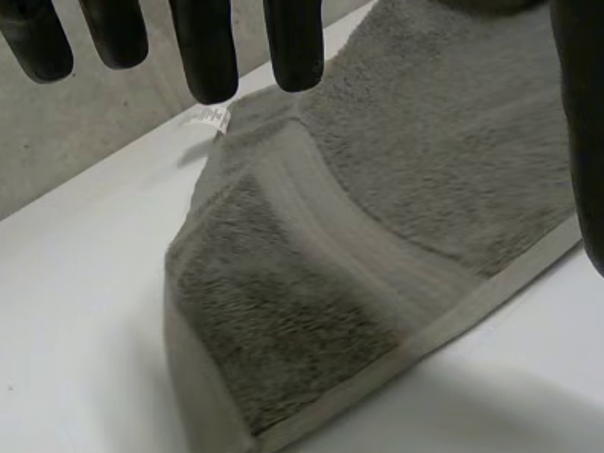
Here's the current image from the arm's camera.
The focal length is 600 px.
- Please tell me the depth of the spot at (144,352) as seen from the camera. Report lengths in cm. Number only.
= 24.2
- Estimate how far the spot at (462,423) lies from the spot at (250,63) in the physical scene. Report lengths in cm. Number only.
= 60.9
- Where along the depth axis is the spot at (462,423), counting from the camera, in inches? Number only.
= 5.8
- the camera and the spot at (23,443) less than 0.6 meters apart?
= yes
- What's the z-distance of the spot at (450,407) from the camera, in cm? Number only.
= 15.2
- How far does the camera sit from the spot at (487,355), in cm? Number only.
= 16.2
